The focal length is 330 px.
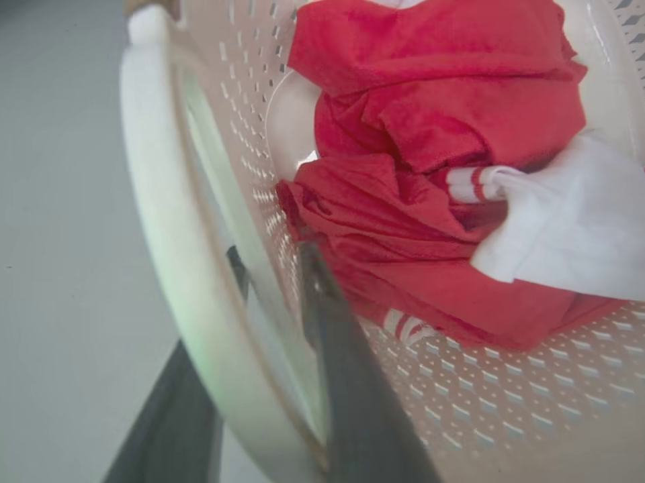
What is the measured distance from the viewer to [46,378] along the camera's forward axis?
0.230m

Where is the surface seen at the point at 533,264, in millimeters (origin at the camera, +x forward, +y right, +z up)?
(169, 100, -11)

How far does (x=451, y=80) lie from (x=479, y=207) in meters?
0.064

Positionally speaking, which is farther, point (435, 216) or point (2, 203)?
point (2, 203)

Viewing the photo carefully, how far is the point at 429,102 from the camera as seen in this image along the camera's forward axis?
0.550ft

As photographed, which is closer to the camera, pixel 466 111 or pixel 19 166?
pixel 466 111

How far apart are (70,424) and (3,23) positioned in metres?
0.308

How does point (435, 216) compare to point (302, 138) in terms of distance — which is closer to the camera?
point (435, 216)

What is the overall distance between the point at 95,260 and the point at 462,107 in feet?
0.837

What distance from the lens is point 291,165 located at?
0.211 metres

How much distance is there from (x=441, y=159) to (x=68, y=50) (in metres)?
0.257

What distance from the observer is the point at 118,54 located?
0.209 m

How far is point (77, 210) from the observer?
219 mm

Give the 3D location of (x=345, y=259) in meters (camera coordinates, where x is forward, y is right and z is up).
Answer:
(0.184, 0.012, -0.010)

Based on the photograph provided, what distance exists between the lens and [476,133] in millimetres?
163

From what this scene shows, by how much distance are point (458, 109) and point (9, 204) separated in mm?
304

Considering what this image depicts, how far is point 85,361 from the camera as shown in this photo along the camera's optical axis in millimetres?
232

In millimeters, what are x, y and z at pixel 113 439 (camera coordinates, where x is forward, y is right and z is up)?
(237, -161, -155)

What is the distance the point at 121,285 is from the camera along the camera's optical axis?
0.751ft

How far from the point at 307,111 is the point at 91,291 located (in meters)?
0.204

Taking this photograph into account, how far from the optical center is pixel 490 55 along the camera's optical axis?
168 mm
